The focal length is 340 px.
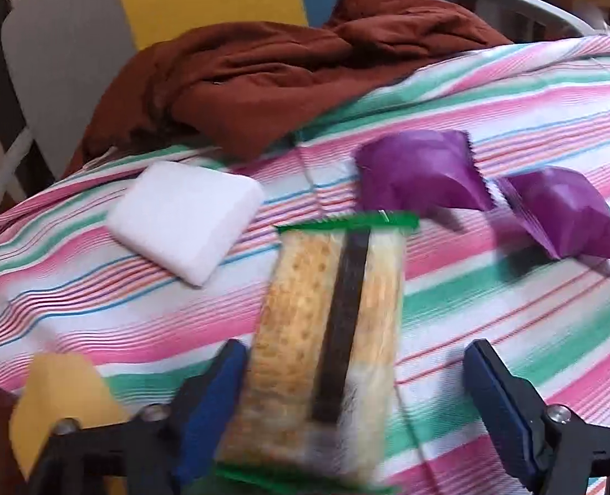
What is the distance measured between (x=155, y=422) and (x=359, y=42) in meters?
0.264

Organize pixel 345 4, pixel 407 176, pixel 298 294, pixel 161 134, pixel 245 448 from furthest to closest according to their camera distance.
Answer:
1. pixel 345 4
2. pixel 161 134
3. pixel 407 176
4. pixel 298 294
5. pixel 245 448

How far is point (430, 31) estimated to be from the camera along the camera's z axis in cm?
22.6

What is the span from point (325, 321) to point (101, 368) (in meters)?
0.114

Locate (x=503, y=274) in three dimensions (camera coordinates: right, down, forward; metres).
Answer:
(0.084, 0.012, 0.128)

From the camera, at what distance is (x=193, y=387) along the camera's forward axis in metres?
0.084

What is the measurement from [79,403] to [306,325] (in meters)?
0.095

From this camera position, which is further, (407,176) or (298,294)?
(407,176)

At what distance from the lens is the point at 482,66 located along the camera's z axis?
0.224 m

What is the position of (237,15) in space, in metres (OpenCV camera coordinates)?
(-0.166, -0.502, 0.609)

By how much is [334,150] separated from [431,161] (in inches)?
2.86

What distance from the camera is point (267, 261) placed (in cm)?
15.8

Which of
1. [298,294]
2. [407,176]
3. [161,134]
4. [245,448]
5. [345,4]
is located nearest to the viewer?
[245,448]

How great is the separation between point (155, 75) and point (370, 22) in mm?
169

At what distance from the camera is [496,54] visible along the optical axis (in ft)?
0.774

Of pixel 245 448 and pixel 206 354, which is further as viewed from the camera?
pixel 206 354

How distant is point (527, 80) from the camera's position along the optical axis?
8.55 inches

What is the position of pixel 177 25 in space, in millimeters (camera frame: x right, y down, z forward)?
(-298, -480, 596)

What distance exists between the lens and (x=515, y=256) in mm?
132

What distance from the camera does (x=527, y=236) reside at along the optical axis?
13.6 centimetres

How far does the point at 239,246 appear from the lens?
0.167 metres

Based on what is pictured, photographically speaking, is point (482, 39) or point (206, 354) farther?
point (482, 39)

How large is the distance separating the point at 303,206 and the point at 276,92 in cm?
7.8
